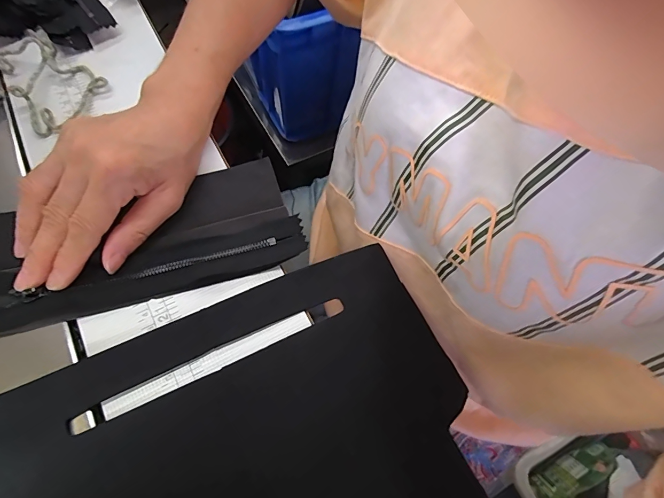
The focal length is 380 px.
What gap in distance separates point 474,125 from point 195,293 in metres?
0.177

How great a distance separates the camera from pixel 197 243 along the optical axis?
233 mm

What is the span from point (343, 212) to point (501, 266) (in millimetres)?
164

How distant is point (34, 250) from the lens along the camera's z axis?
20.7 cm

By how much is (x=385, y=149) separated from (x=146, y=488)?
22.3cm

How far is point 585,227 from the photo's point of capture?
5.91 inches

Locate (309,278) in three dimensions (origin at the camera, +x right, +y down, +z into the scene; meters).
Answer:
(-0.014, 0.018, 0.239)

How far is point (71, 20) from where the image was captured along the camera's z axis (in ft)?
1.006

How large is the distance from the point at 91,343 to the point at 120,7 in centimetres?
28.8

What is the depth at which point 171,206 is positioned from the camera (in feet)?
0.765

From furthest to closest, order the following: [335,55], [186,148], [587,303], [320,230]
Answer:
1. [335,55]
2. [320,230]
3. [186,148]
4. [587,303]

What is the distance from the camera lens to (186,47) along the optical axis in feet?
0.857

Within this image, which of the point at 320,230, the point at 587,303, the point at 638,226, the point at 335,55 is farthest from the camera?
the point at 335,55

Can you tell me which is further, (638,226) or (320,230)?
(320,230)

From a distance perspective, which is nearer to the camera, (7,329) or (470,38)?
(470,38)

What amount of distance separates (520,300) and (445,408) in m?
0.094

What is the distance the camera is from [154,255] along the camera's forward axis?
23.0 cm

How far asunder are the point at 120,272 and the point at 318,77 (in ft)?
1.250

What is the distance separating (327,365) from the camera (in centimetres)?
24.0

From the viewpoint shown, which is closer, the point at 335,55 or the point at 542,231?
the point at 542,231

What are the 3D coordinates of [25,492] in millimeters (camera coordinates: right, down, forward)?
(-145, 115, 173)

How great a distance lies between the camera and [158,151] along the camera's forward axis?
0.218m

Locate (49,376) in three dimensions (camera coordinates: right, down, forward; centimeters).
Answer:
(-14.7, 6.7, 19.1)
